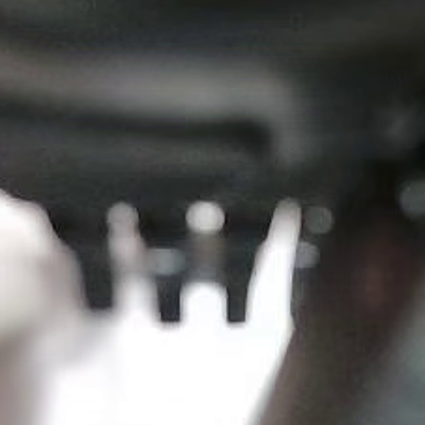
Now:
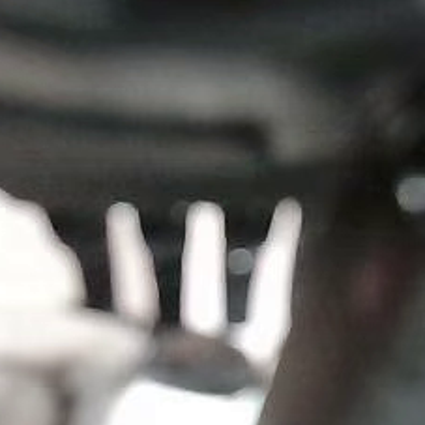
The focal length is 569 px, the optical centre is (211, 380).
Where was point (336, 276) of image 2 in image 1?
on the gripper
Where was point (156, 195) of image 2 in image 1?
on the gripper
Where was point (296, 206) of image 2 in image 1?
on the gripper
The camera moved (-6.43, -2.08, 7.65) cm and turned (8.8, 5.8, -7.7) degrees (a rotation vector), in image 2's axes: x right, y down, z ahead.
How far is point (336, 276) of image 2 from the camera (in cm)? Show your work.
Match in image 1: it moves with the camera, so can't triangulate
Depth ≈ 5.4 cm
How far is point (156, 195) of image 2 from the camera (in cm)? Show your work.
Match in image 1: it moves with the camera, so can't triangulate
Depth ≈ 6.8 cm
